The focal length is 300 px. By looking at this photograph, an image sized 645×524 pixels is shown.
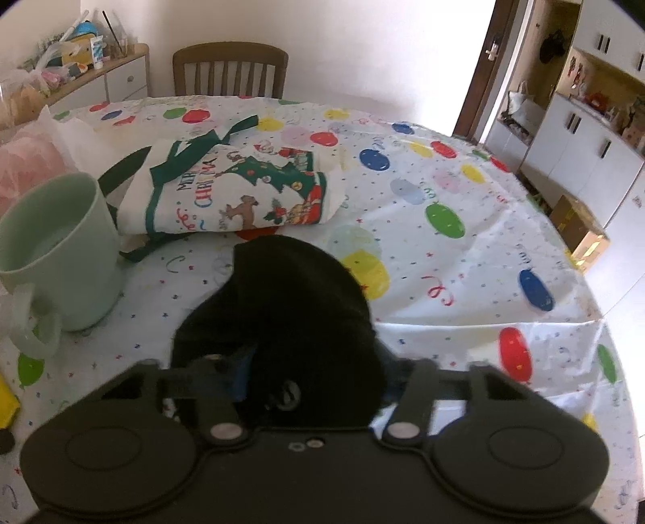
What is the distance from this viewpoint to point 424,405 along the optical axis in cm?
7.1

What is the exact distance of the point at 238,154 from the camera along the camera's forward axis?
22.6cm

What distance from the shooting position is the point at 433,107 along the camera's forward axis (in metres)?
1.005

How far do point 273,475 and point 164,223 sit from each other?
18.0 centimetres

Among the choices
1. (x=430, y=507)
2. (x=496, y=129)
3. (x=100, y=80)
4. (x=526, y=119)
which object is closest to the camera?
(x=430, y=507)

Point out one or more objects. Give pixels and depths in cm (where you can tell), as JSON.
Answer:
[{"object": "mug", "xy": [61, 250], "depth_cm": 10.0}, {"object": "black cloth", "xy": [290, 298]}, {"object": "wooden chair", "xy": [229, 52], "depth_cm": 79.6}]

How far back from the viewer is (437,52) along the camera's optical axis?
32.22 inches

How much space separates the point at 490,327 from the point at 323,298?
0.455 ft

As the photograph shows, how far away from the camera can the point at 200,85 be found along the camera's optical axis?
895mm

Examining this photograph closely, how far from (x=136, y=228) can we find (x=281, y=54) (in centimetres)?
89.6

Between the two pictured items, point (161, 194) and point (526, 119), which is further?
point (526, 119)

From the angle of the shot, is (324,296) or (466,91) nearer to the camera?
(324,296)

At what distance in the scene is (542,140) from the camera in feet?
5.216

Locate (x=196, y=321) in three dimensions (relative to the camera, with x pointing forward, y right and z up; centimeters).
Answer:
(15.5, -6.6, -2.5)

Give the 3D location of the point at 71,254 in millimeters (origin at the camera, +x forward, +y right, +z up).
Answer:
(107, -117, 9)

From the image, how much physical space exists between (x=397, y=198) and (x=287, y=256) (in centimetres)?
16.7

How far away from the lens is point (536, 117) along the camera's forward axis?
5.633ft

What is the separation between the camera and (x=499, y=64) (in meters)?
1.816
